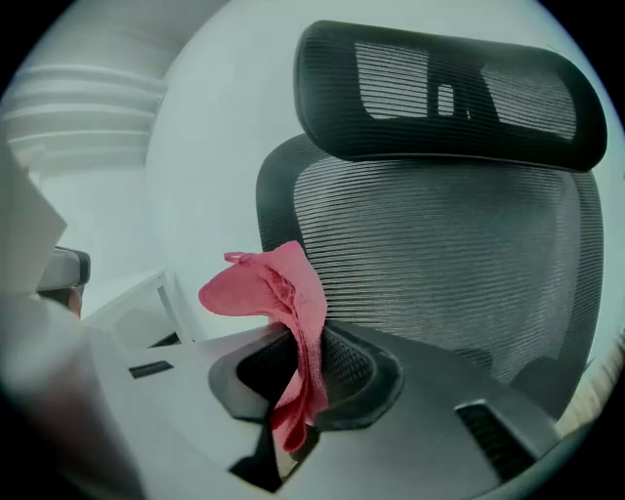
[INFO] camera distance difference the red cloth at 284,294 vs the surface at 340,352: 0.025 m
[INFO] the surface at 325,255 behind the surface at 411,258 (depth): 0.034 m
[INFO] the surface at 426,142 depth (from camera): 0.082 m
